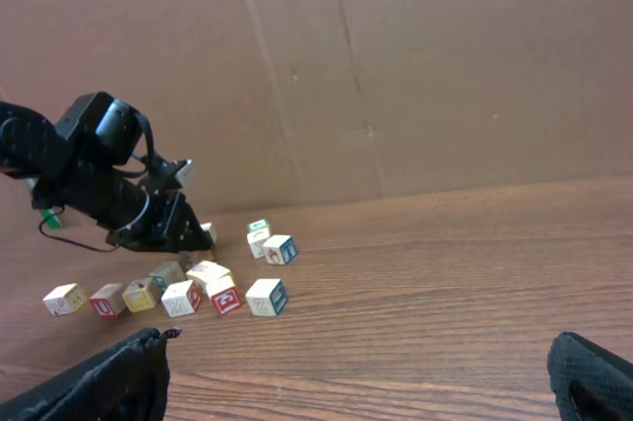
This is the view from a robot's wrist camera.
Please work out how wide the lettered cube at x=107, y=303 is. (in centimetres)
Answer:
3.6
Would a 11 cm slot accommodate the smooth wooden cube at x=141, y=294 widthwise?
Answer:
yes
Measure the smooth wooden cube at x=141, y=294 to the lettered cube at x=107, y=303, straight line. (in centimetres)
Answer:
4.5
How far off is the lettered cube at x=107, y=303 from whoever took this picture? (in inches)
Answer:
18.8
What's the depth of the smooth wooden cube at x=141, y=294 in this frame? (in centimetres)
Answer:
47.8
